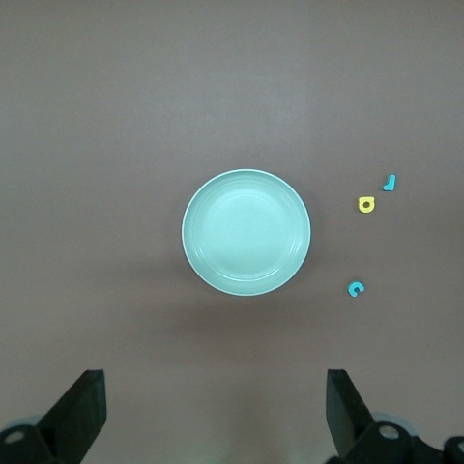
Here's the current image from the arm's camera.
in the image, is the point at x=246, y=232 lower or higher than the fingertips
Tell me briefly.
In the image, the point at x=246, y=232 appears higher than the fingertips.
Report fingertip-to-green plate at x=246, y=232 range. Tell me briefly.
approx 44 cm
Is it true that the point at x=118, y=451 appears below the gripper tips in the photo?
yes
